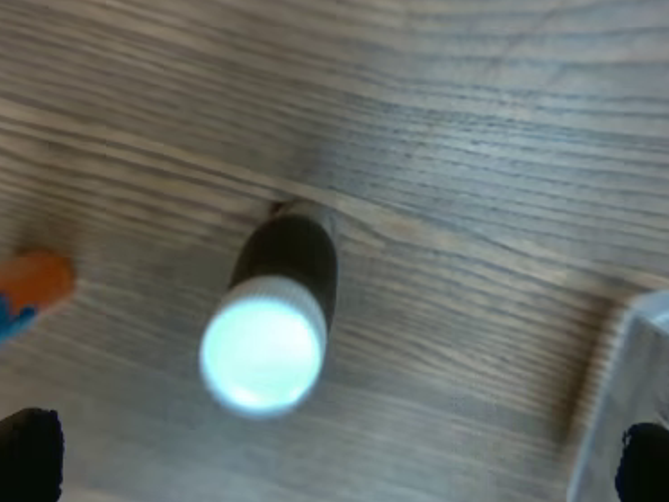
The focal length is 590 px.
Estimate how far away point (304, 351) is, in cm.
13.9
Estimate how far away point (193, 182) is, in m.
0.243
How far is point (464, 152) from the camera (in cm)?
23.9
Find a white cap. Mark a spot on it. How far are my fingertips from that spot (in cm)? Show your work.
Where the fingertips would meet: pixel (333, 444), depth ~ 9.5 cm
White cap: pixel (261, 344), depth ~ 13.8 cm
Ahead = object depth - fingertip depth = 13.8 - 9.5 = 4.3 cm
Right of the fingertips ~ -1.7 cm
Down from the fingertips ~ -0.8 cm
Straight-line distance = sqrt(ahead**2 + right**2 + down**2) = sqrt(4.3**2 + (-1.7)**2 + (-0.8)**2) = 4.7 cm
